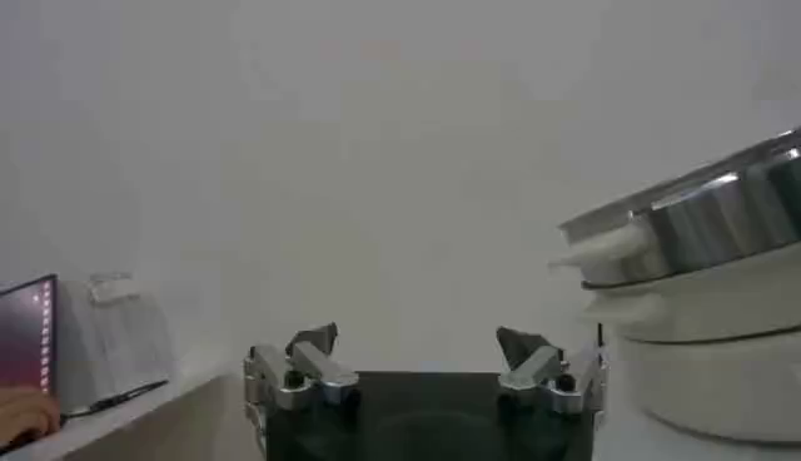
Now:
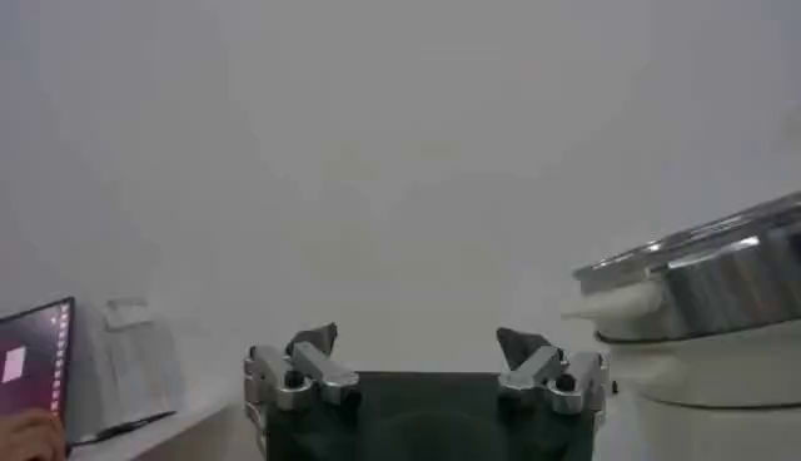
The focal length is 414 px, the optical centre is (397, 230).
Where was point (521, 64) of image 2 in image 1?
[503, 21]
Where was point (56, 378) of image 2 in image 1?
[44, 355]
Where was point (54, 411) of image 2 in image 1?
[44, 387]
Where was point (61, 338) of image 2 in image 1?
[46, 316]
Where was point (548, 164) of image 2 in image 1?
[533, 123]
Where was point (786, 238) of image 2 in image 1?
[764, 172]
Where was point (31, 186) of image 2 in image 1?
[0, 160]
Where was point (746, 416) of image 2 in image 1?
[724, 348]
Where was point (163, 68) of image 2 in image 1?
[133, 32]
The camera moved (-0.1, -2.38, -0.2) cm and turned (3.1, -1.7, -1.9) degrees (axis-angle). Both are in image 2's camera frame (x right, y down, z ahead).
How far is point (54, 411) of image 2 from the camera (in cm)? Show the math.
Same point in image 1: (44, 387)
Lens distortion: small
Without the rotation = (44, 387) rotated by (-3.1, 1.7, 1.9) degrees = (52, 397)
Parallax in y = 397 - 411 = -14 px
Pixels from centre = 397 - 230 = 167 px
Depth = (focal length · move down - pixels from centre · move ahead) / parallax = (414 · (-2.38) - 167 · (-0.2)) / (-14) = (-985.32 - (-33.4)) / (-14) = -951.92 / (-14) = 68.0 cm
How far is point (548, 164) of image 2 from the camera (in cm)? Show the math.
Same point in image 1: (533, 123)
Lens distortion: small
Without the rotation = (533, 123) rotated by (-3.1, 1.7, 1.9) degrees = (548, 150)
Parallax in y = 150 - 164 = -14 px
Pixels from centre = 150 - 230 = -80 px
Depth = (focal length · move down - pixels from centre · move ahead) / parallax = (414 · (-2.38) - (-80) · (-0.2)) / (-14) = (-985.32 - 16) / (-14) = -1001.32 / (-14) = 71.5 cm
